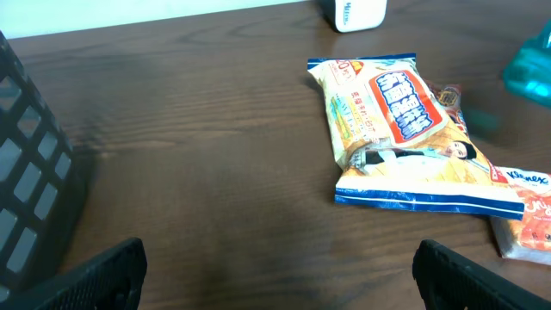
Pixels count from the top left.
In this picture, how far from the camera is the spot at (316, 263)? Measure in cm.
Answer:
It's roughly 21.5 centimetres from the lens.
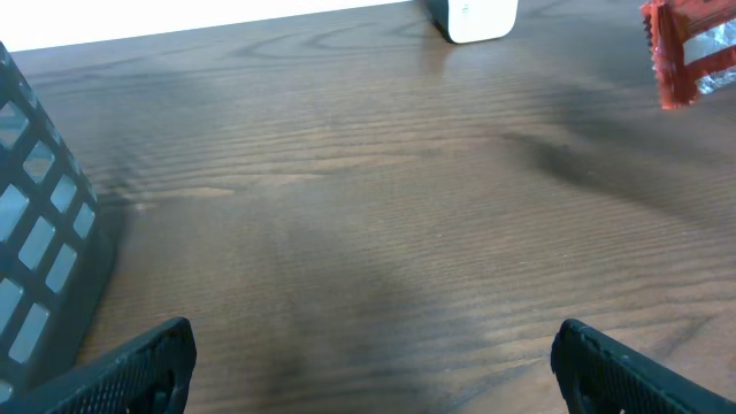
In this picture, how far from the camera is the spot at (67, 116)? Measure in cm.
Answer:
It's roughly 37.4 centimetres from the lens.
